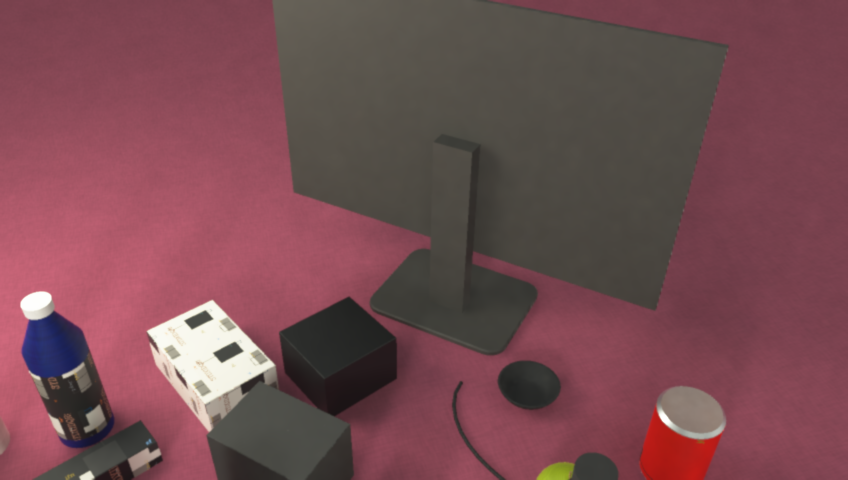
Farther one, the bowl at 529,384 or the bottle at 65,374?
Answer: the bowl
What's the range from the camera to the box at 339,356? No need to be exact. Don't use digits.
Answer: nine hundred one millimetres
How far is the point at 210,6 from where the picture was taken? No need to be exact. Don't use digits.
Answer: two thousand one hundred thirty-six millimetres
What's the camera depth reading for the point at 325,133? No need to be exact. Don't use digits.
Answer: one thousand forty-five millimetres
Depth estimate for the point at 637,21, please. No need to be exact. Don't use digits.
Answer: two thousand eighty-six millimetres
